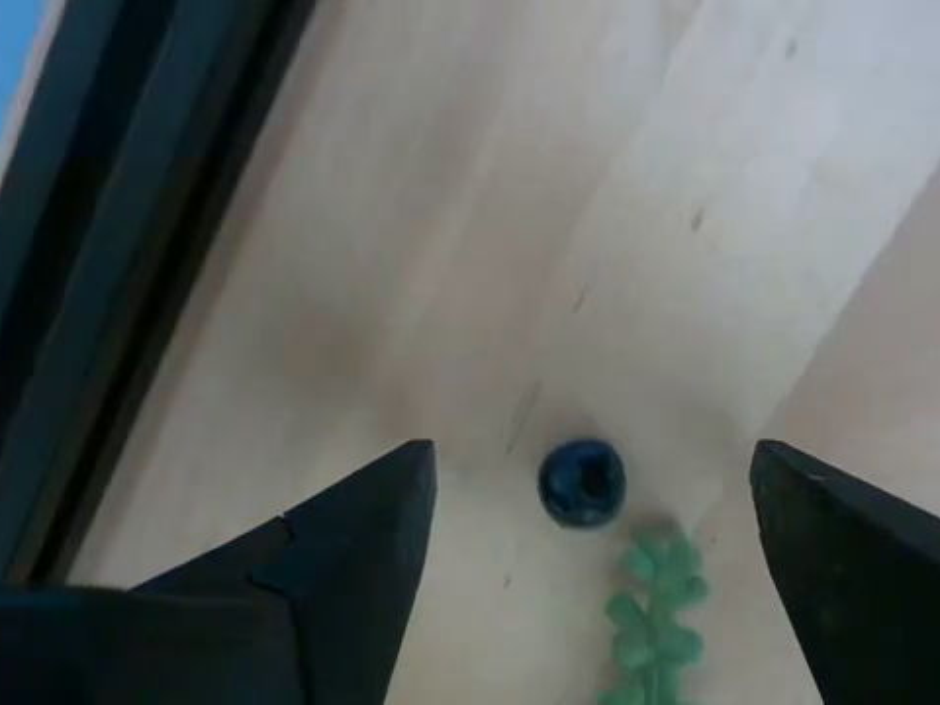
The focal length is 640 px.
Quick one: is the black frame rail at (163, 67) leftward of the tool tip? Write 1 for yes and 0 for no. 1
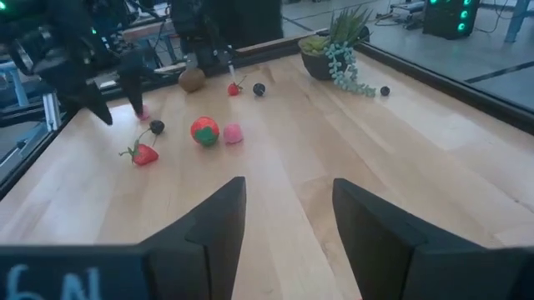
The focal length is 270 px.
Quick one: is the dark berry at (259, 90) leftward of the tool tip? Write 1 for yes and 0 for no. 1
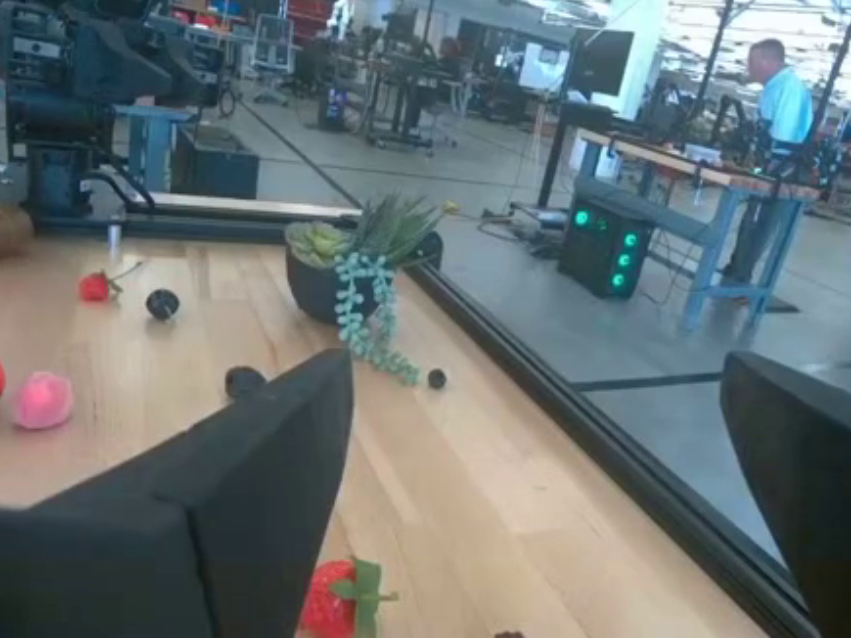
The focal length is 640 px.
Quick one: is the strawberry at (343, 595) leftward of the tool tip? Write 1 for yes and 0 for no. 1
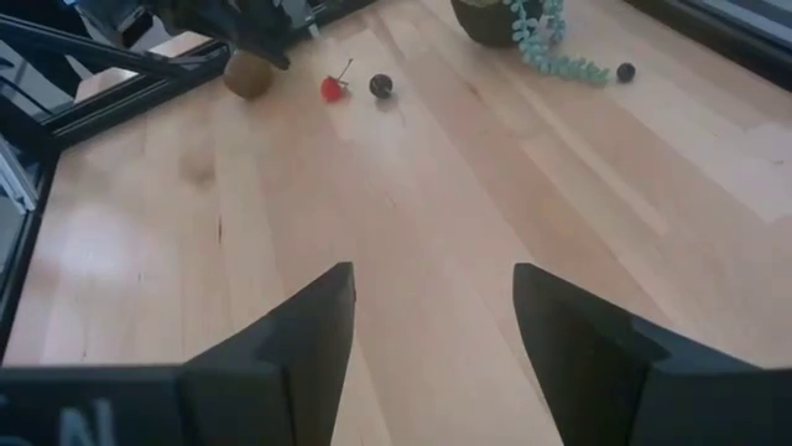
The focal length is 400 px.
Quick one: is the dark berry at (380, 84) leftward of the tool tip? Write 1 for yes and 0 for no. 1
